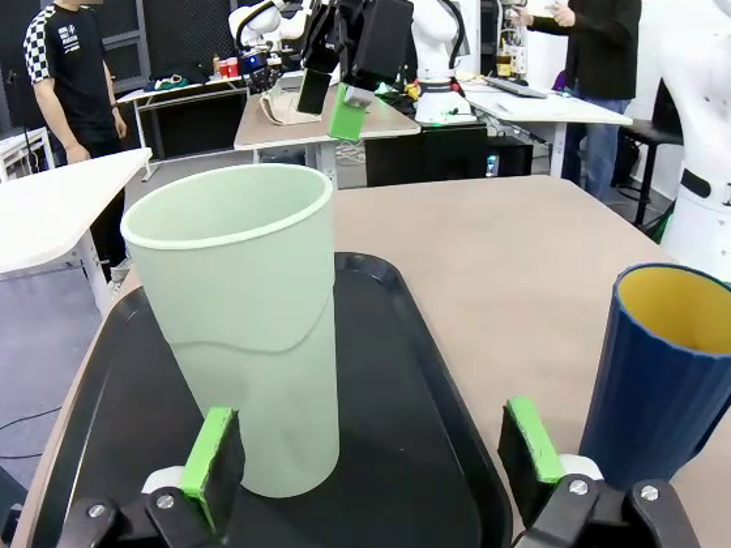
What's the distance from my viewpoint to the spot at (422, 480)? Use cm.
Answer:
24.3 centimeters
Between the spot at (495, 445) and the spot at (13, 152), which is nearer the lens?
Answer:
the spot at (495, 445)
Taking the spot at (469, 377) as the closer one, how much farther is the spot at (447, 13)? Use cm.
Answer:
104.0 centimeters
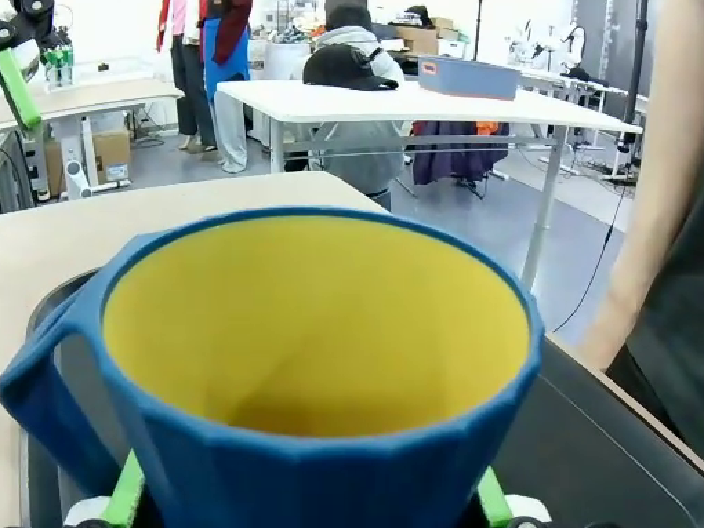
What's the distance from my viewpoint to the spot at (621, 44)? Use cm.
Answer:
449.0 centimeters
Between the spot at (75, 135) and the spot at (450, 339), which is nearer the lens?
Answer:
the spot at (450, 339)
Taking the spot at (376, 419) as the closer one, how much farther is the spot at (37, 10)? Use cm.
Answer:
3.6 centimeters
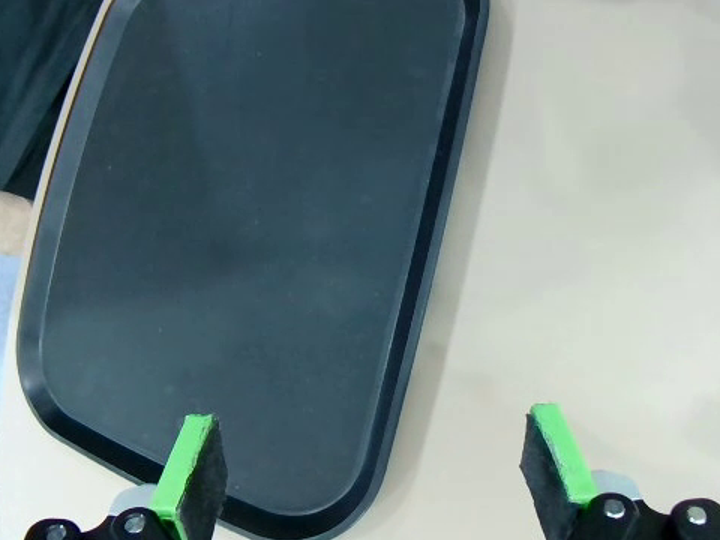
What's the distance from my viewpoint to the spot at (18, 57)? Use cm.
Answer:
35.3 centimeters
Between the spot at (669, 314) and the spot at (302, 488), which is nearer the lens?
Answer:
the spot at (669, 314)
